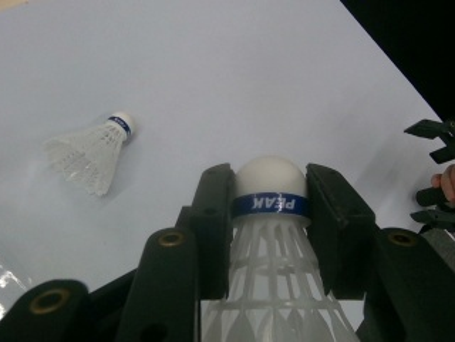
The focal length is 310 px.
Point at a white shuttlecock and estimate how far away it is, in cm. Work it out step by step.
Position in the image: (83, 153)
Opposite edges: (86, 129), (109, 186)
Apparent size = √((109 - 86)² + (186 - 129)²) = 61 px
Real size ≈ 5.4 cm
Depth = focal length × real size / apparent size = 310 × 5.4 / 61 = 27.4 cm
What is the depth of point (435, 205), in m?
0.406
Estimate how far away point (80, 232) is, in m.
0.279
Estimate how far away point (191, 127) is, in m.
0.346
